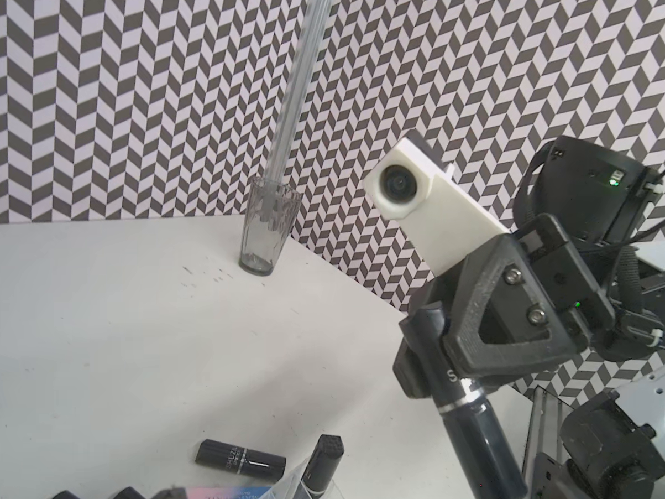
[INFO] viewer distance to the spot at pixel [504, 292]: 0.183 m
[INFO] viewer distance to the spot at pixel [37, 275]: 0.461 m
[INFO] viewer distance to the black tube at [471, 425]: 0.137 m
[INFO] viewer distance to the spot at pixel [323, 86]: 0.831 m
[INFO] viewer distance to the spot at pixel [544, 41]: 0.607 m
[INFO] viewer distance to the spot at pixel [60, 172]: 0.563 m
